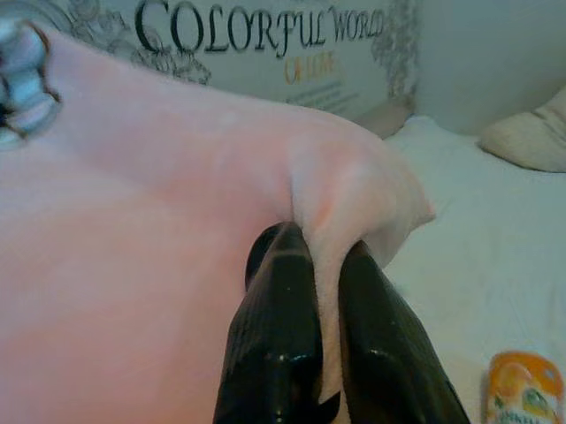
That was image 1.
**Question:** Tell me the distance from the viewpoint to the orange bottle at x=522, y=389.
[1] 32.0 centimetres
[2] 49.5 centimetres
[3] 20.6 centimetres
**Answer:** 1

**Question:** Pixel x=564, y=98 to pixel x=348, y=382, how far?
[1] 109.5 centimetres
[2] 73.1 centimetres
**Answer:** 1

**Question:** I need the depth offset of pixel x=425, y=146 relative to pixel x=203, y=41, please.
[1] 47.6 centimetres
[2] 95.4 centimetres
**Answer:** 1

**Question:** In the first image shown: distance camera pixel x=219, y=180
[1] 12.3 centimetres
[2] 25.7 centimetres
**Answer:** 1

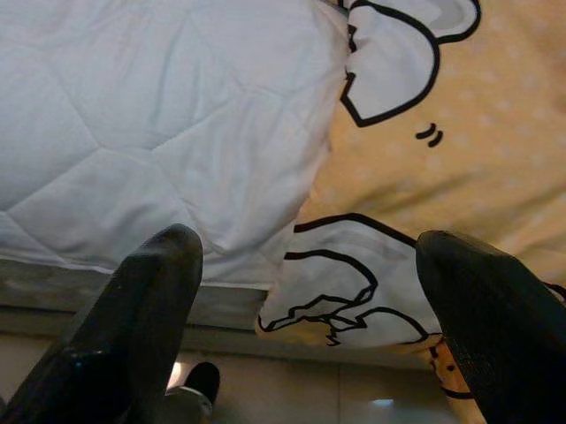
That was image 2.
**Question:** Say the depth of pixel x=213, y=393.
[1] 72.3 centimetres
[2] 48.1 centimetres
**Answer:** 1

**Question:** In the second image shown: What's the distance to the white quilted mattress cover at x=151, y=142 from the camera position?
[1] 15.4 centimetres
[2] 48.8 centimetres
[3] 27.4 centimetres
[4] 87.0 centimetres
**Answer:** 3

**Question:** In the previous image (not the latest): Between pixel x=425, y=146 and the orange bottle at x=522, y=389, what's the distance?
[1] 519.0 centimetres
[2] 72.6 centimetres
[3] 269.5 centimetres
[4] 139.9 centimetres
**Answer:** 2

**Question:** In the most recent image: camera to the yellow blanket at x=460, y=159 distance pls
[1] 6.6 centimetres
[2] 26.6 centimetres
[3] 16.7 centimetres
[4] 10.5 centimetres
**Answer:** 2

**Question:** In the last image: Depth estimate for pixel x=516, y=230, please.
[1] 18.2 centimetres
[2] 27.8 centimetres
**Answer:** 2

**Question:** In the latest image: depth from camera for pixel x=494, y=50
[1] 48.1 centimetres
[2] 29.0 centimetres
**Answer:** 2

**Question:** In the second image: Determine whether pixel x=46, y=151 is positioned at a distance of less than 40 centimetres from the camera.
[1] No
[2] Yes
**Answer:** 2

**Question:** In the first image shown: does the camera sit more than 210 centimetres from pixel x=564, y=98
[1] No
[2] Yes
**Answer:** 1

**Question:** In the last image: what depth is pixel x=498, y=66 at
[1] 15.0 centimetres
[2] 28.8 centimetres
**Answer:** 2

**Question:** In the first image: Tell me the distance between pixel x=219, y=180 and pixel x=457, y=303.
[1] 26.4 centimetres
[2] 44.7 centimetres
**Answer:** 2

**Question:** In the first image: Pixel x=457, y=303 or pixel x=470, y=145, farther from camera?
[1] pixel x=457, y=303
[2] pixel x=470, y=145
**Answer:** 2

